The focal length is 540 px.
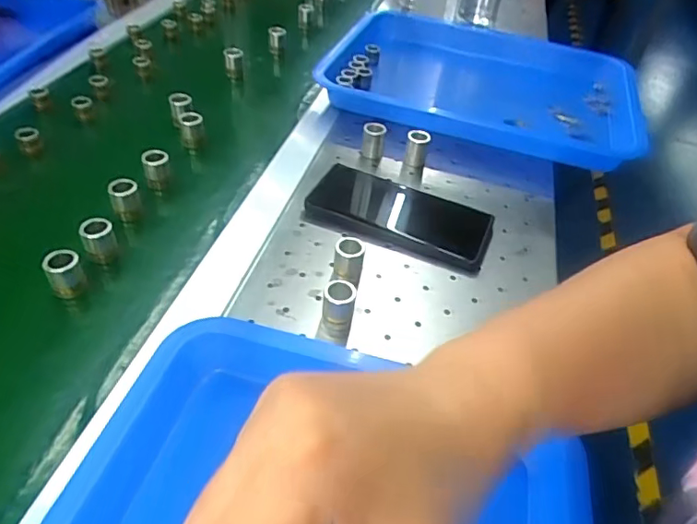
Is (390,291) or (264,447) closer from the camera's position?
(264,447)

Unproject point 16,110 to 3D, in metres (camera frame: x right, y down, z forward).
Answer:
(-0.375, -0.171, 0.605)

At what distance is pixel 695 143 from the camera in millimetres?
2232

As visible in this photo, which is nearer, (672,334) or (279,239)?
(672,334)

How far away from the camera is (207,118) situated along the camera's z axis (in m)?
0.948

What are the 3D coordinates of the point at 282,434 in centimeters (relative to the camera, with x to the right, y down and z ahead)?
(-1.9, 5.0, 15.5)

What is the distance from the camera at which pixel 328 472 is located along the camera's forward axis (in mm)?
145

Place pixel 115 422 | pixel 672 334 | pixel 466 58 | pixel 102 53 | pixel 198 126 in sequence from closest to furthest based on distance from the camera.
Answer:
pixel 672 334 → pixel 115 422 → pixel 198 126 → pixel 102 53 → pixel 466 58

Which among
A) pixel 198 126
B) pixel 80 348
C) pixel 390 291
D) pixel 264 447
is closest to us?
pixel 264 447

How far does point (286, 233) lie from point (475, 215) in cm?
17.6

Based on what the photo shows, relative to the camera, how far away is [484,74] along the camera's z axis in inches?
31.01

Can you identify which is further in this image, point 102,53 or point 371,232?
point 102,53

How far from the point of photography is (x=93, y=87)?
62.6cm

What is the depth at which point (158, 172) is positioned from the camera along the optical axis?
505 millimetres

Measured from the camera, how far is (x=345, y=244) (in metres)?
0.422

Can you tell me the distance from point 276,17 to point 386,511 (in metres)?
1.219

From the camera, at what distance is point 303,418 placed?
6.11 inches

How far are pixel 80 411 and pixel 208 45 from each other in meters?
0.654

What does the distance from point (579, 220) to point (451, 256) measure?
1470mm

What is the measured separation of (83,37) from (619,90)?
2.476ft

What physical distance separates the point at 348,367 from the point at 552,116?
1.578 ft

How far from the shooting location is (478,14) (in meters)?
0.900

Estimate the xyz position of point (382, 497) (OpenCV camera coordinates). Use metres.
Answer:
(0.010, 0.067, 0.152)
